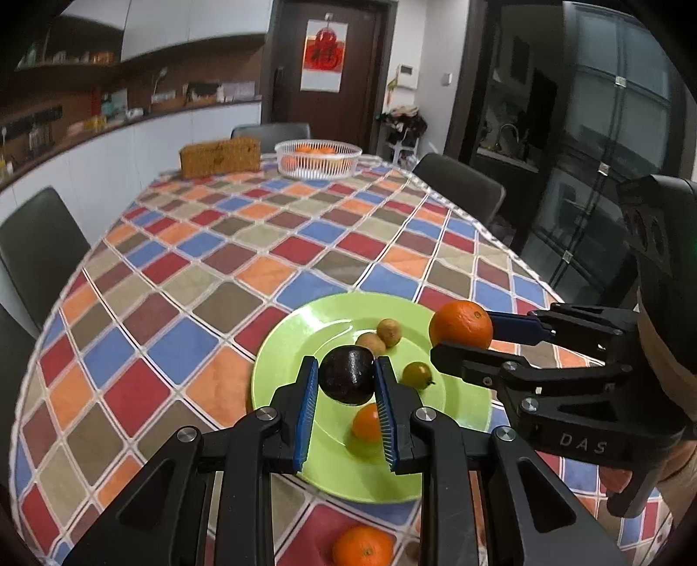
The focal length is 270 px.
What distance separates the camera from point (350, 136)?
6.824 ft

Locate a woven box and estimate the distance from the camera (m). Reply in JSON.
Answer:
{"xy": [220, 157], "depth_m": 0.653}

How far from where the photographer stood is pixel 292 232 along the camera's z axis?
1.444 feet

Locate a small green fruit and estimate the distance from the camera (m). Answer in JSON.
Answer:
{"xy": [417, 374], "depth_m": 0.222}

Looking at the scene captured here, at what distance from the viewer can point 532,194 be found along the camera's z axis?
1112 mm

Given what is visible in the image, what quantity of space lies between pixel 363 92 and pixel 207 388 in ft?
8.07

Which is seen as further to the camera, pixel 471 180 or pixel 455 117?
pixel 455 117

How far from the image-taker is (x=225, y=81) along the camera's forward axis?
4.199ft

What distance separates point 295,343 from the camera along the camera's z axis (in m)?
0.25

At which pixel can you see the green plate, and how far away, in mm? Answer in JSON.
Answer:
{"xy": [287, 348], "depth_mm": 242}

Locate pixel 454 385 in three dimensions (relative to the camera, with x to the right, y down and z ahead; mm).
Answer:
(105, 87, 234)

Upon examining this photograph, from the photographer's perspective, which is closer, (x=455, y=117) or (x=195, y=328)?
(x=195, y=328)

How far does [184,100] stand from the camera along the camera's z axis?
3.915 feet

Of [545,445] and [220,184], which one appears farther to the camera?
[220,184]

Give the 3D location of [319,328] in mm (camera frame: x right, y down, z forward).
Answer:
(-26, 33, 268)

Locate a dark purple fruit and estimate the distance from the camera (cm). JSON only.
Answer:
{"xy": [347, 374], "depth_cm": 11.3}

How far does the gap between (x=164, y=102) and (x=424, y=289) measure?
201.3 cm

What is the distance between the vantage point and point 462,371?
0.401 ft

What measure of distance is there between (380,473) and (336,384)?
0.11 metres

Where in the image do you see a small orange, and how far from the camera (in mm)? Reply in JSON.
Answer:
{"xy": [365, 422], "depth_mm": 181}

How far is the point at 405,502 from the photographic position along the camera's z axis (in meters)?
0.16

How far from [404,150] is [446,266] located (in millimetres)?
1842
